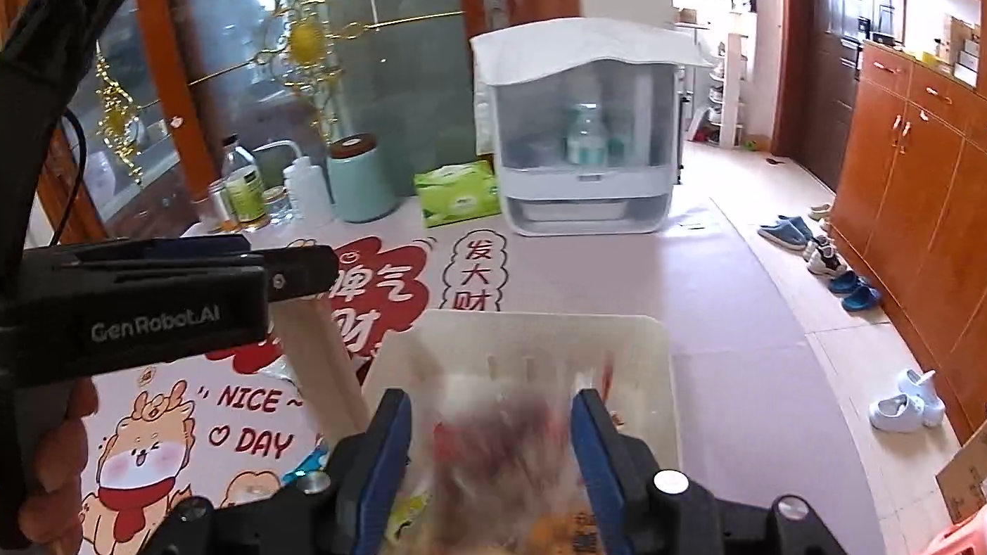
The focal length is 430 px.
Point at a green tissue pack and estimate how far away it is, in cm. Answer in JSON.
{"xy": [451, 191], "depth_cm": 66.0}
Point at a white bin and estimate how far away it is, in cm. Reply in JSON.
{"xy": [451, 356], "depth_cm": 42.0}
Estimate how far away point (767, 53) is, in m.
2.260
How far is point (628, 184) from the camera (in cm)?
54.4
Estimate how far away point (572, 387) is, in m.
0.408
